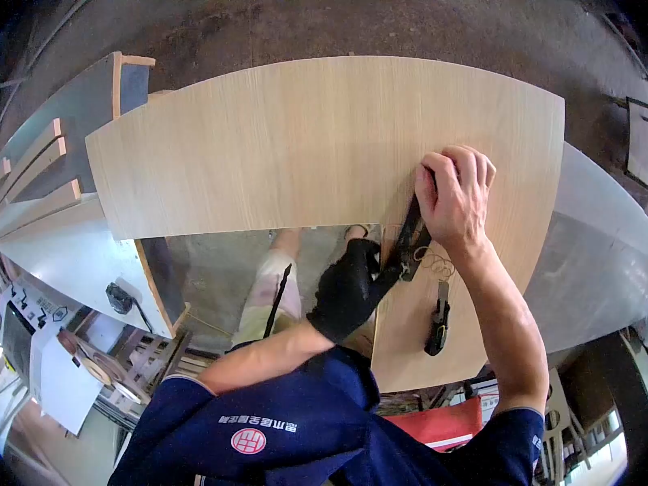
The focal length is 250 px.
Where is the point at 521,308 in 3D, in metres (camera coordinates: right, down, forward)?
(0.256, 0.085, 0.239)

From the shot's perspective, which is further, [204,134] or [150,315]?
[150,315]

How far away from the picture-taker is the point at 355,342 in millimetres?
563

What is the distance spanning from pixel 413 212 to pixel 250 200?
0.708ft

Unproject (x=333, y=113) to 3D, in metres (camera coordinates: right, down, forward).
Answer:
(0.011, -0.149, 0.259)

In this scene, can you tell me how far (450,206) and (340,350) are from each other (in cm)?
41.0

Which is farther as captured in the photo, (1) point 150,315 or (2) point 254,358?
(1) point 150,315

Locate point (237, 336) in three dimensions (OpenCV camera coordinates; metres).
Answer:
(-0.197, 0.216, 0.521)

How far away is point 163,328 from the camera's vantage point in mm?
500

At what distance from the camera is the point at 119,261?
40.3 cm

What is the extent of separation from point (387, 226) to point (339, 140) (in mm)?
129

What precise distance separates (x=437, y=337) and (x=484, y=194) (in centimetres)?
29.1

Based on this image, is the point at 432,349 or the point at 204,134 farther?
the point at 432,349

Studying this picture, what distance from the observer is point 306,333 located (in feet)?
1.045

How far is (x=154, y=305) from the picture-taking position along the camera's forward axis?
0.459m

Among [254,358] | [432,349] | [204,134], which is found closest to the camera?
[204,134]

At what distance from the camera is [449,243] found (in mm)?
291

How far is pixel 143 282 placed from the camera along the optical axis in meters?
0.427

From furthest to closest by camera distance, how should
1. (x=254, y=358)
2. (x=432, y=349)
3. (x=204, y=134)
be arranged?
(x=432, y=349) > (x=254, y=358) > (x=204, y=134)

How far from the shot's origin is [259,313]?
0.566 metres

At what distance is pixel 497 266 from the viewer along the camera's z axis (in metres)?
0.264

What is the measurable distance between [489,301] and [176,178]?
452mm

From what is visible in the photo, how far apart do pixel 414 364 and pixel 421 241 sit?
325mm
